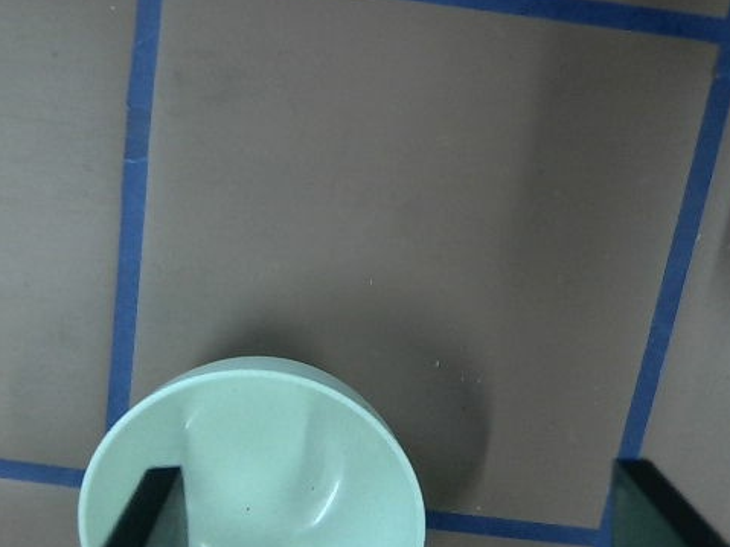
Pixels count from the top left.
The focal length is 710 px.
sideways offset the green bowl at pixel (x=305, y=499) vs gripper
Lining my fingers up with the green bowl takes a sideways move of 29 millimetres left.
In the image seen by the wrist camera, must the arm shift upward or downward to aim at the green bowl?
Aiming the end effector at the green bowl requires, in the camera image, a move down.
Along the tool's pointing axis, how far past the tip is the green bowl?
Only counting the approach direction, the green bowl is forward of the fingertip plane by 162 millimetres.
